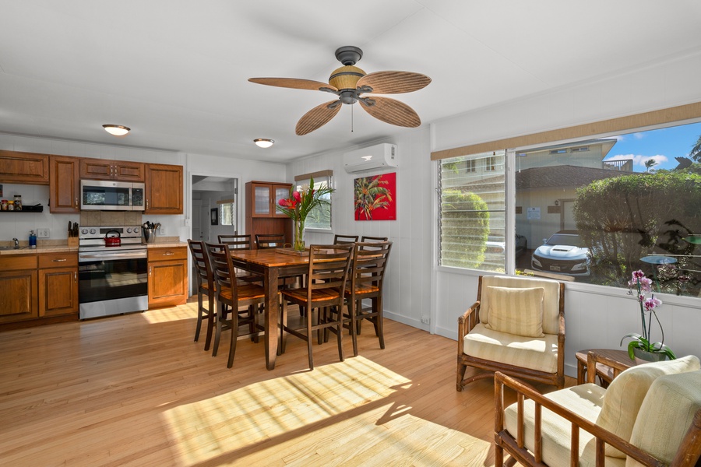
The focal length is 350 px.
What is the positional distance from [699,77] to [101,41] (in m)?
3.78

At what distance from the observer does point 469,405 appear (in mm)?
2395

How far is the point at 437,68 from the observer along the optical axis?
8.25 feet

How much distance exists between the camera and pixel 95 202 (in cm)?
473

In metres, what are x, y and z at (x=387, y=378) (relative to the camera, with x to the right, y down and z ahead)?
(0.30, 1.17, 2.80)

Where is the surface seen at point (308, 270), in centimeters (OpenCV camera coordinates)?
(-36, 32, 304)

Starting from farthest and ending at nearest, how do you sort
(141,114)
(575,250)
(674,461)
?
(141,114)
(575,250)
(674,461)

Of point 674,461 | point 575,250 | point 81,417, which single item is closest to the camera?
point 674,461

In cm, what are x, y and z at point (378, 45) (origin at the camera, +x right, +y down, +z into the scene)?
(18, -116, 216)

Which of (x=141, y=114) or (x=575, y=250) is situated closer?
(x=575, y=250)

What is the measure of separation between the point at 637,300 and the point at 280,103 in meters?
3.28

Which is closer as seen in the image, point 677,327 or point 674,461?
point 674,461

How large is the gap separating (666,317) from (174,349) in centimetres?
406

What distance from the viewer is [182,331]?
156 inches

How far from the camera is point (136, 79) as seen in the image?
269 centimetres

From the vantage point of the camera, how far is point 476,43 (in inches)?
85.0

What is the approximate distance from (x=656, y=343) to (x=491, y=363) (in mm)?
955

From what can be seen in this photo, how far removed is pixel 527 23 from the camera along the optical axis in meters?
1.94

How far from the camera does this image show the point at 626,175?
2619 mm

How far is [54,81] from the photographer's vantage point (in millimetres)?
2734

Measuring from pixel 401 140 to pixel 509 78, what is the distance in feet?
5.81

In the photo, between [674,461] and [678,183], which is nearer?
[674,461]

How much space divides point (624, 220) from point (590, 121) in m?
0.81
